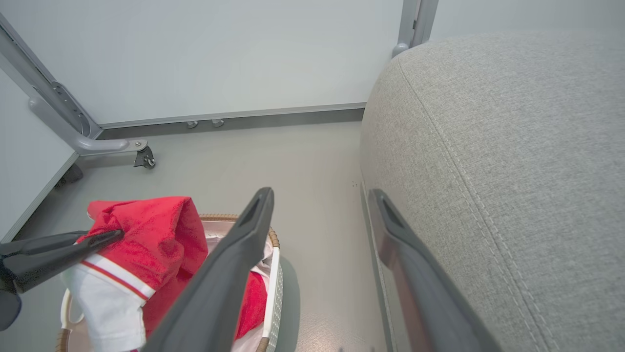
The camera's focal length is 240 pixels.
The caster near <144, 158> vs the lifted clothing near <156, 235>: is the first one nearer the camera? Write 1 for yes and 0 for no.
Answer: 0
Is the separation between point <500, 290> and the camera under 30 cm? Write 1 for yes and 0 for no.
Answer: 1
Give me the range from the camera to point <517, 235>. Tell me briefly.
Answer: Point <517, 235> has a depth from the camera of 15.2 cm.
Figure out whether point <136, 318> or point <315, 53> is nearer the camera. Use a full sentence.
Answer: Between point <315, 53> and point <136, 318>, the one more in the foreground is point <136, 318>.
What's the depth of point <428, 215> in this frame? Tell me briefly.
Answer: The camera depth at point <428, 215> is 20.7 cm.
